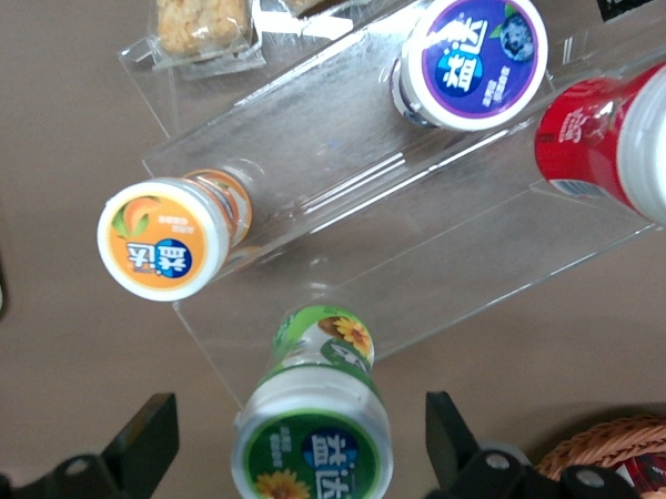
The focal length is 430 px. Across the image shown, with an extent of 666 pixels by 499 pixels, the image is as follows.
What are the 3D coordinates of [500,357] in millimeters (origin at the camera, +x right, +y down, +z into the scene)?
(148, 96, 378)

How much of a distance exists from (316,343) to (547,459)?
0.334m

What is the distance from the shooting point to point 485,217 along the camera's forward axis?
0.326 meters

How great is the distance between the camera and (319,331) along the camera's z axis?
0.187 m

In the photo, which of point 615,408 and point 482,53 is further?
point 615,408

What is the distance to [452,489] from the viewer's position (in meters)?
0.081

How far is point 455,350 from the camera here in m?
0.378

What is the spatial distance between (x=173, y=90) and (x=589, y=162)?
29.7cm

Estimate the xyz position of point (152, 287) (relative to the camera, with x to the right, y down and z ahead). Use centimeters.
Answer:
(-8.1, 1.7, 19.1)

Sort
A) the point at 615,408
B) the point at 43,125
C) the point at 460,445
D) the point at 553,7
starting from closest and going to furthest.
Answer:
the point at 460,445 < the point at 553,7 < the point at 43,125 < the point at 615,408

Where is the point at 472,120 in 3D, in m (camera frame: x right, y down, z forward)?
(0.056, -0.052, 0.170)

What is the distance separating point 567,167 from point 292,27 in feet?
0.755

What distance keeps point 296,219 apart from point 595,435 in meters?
0.324

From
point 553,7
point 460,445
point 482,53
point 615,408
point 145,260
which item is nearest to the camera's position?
point 460,445

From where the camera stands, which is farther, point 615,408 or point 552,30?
point 615,408

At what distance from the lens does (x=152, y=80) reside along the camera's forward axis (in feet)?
1.085

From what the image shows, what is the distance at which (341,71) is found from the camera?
32.4 cm

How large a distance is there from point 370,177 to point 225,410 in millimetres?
253

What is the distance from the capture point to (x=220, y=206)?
203 millimetres

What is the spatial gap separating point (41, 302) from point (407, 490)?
1.267 ft

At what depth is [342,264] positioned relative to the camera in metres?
0.347

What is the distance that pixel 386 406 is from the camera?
39.4 centimetres

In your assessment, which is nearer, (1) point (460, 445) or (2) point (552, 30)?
(1) point (460, 445)
